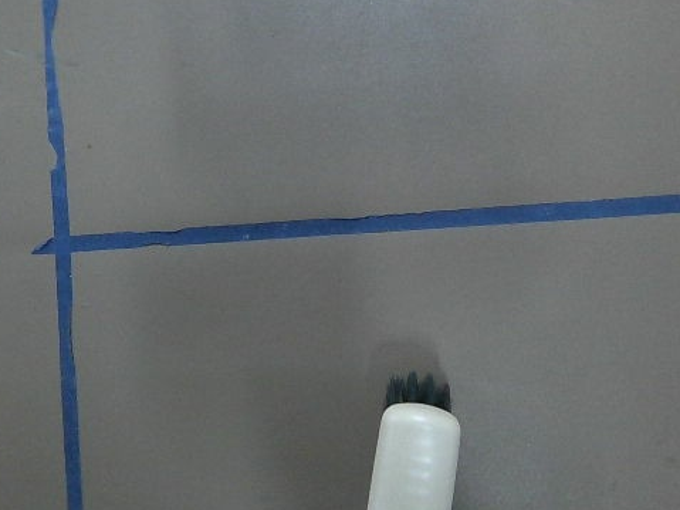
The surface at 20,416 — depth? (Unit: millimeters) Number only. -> 393
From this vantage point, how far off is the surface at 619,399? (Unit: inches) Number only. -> 14.4
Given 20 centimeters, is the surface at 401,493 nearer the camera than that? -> No.
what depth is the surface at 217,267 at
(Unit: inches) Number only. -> 15.0
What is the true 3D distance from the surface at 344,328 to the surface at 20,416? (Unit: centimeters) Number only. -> 20.4
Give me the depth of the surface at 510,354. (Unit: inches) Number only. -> 14.6
